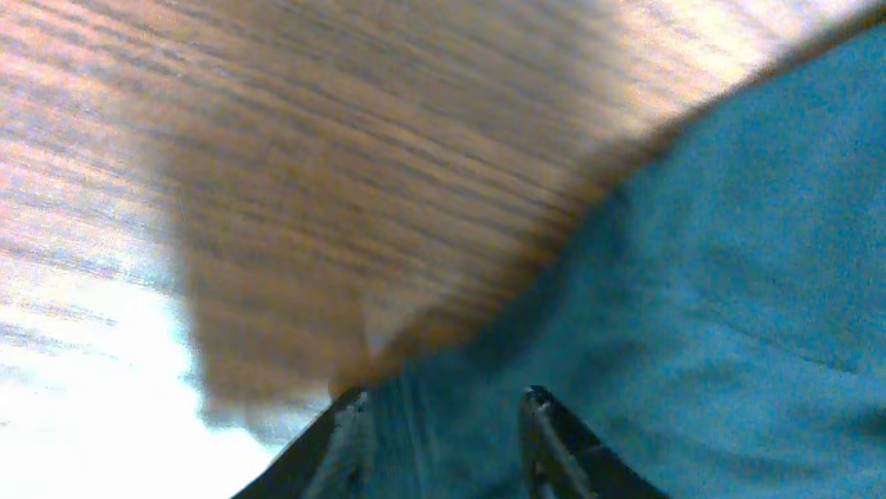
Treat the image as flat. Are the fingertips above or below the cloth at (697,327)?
Below.
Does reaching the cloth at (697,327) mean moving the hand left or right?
Right.
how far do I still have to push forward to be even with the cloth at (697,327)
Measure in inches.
1.4 inches.
